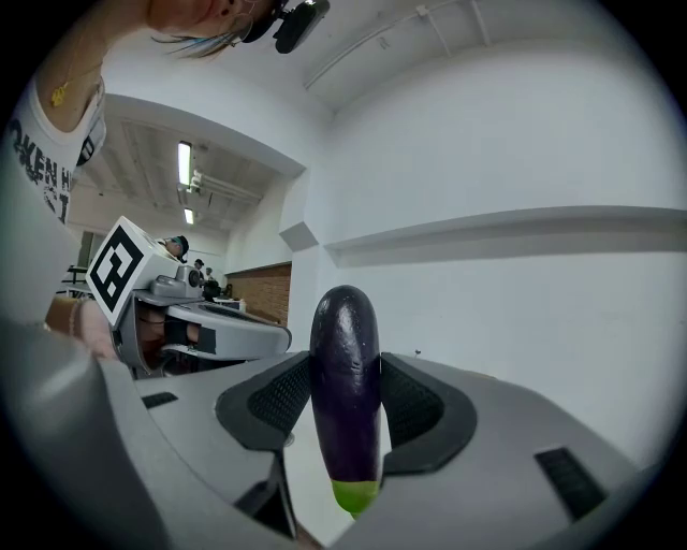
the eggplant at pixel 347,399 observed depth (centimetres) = 8.0
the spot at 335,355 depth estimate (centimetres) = 8.9
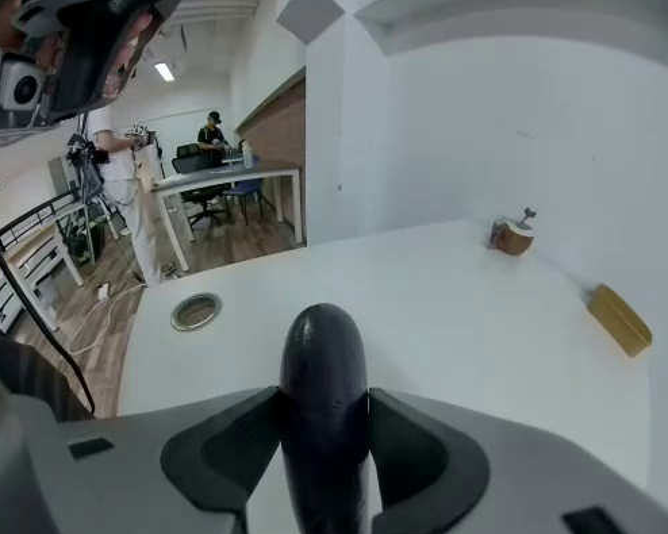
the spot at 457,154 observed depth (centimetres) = 57.2
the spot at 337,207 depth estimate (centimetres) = 96.9
